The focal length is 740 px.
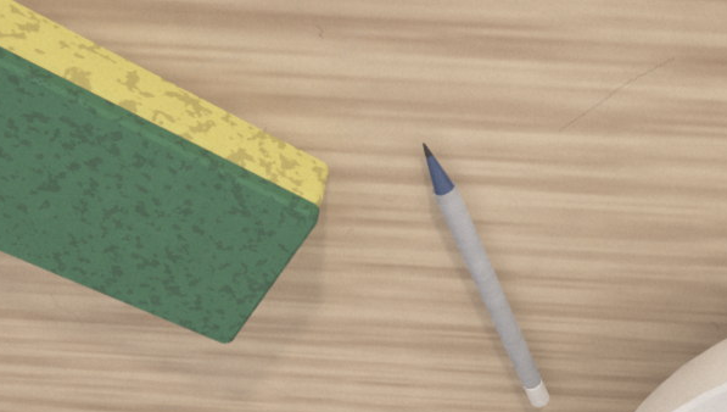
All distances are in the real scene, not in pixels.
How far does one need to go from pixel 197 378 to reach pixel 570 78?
0.176m

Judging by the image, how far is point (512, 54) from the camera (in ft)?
0.616

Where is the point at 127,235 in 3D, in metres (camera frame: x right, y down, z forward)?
(-0.063, 0.008, 0.203)

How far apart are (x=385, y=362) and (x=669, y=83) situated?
0.137 metres

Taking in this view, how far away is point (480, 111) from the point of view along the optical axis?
199 mm

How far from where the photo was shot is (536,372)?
10.02 inches

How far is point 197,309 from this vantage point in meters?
0.219

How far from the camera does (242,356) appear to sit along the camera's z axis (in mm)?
270

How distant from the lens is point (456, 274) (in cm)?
23.6

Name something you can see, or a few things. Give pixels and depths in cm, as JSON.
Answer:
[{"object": "sponge", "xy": [110, 173], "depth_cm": 19.0}, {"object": "pen", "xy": [485, 279], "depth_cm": 22.7}]

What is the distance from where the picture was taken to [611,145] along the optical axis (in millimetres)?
201

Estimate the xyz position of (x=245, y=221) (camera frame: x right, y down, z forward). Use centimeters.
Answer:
(-3.1, 0.4, 19.6)

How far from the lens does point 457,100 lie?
197 millimetres

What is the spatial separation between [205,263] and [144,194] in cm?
2.6

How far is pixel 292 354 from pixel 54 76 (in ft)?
0.427
